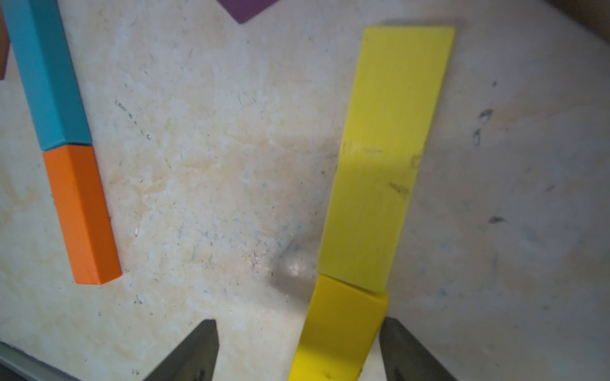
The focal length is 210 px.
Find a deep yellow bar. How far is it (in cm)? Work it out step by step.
Location: (340, 330)
Edge pixels: (304, 326), (371, 346)
Span in the image = sqrt((371 - 304)^2 + (346 - 326)^2) = 70 px
Physical span: about 2.8 cm
Distance from the camera = focal length * physical span / span in the image = 210 * 2.8 / 70 = 8.4 cm
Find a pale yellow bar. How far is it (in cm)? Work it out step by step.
Location: (389, 157)
Edge pixels: (342, 141), (419, 161)
Span in the image = sqrt((419 - 342)^2 + (161 - 141)^2) = 80 px
Physical span: about 2.8 cm
Distance from the camera = focal length * physical span / span in the image = 210 * 2.8 / 80 = 7.3 cm
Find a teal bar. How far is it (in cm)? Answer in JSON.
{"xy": [46, 72], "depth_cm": 12.7}
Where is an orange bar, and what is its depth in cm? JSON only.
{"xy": [83, 214], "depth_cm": 13.8}
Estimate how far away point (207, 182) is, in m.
0.12
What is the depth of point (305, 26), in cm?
9.1
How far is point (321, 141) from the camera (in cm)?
9.6
